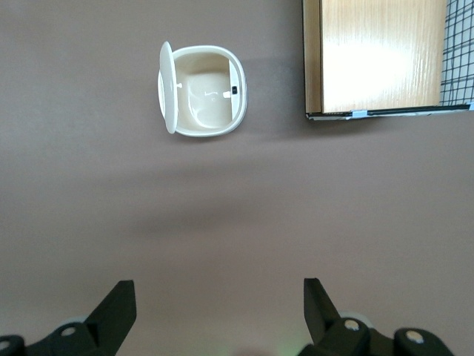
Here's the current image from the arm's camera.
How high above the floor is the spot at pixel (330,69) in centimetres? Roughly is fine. 16 cm
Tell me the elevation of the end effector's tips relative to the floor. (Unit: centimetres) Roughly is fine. 43 cm
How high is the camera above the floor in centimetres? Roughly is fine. 57 cm
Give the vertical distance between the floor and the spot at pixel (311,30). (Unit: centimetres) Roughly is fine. 2 cm
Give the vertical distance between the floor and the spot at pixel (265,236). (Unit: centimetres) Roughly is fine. 0 cm
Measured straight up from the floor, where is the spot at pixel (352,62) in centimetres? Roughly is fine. 16 cm
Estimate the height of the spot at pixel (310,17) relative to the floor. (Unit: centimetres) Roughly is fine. 2 cm
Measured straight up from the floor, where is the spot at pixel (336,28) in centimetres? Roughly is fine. 16 cm
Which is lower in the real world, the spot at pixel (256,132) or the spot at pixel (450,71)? the spot at pixel (256,132)
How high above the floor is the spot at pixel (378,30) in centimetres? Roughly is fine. 16 cm
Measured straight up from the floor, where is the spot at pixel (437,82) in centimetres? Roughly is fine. 16 cm
